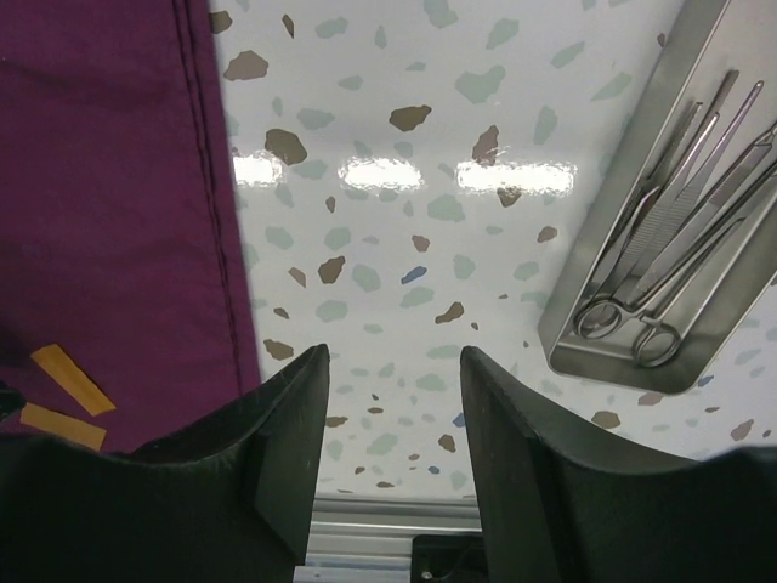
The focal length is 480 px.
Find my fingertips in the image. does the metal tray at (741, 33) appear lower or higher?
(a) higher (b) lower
(a) higher
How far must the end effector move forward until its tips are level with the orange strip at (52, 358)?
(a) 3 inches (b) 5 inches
(a) 3 inches
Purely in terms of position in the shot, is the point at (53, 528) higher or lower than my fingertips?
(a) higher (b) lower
(b) lower
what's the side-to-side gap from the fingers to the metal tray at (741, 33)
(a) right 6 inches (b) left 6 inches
(a) right 6 inches
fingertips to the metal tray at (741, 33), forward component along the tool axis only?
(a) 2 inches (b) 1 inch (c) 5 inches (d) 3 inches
(c) 5 inches
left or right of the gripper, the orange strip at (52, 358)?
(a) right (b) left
(b) left
